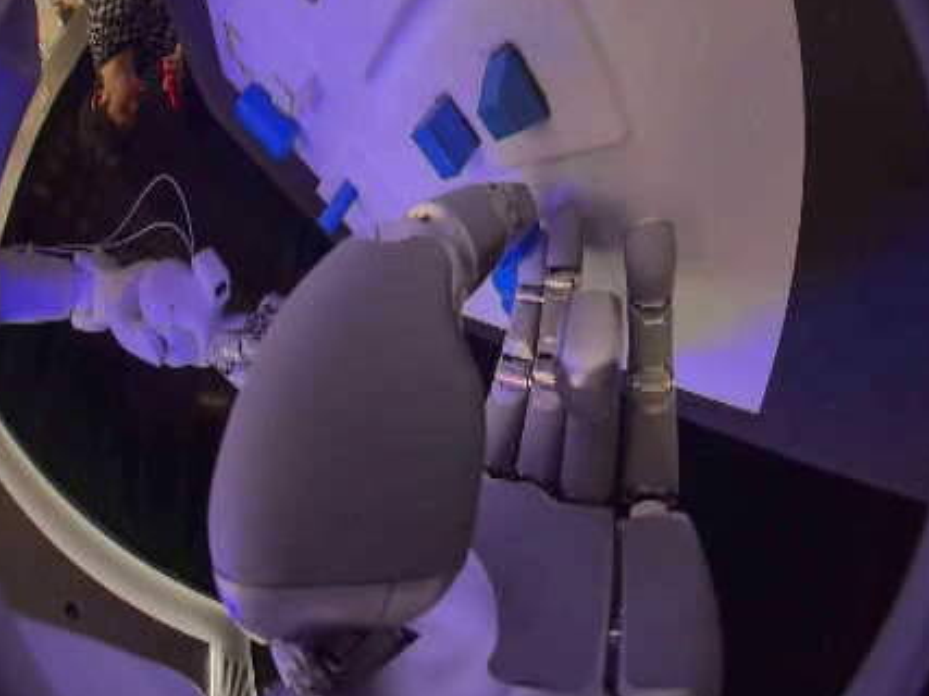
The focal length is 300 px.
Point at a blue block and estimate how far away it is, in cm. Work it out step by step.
Pixel: (512, 98)
Endpoints: (489, 61), (523, 129)
Span in pixels = √((523 - 489)² + (129 - 61)²) = 76 px
Actual span ≈ 2.0 cm
Distance from the camera = focal length · actual span / span in pixels = 300 · 2.0 / 76 = 7.9 cm
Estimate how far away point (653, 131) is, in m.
0.072
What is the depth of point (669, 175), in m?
0.079
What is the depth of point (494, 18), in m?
0.072
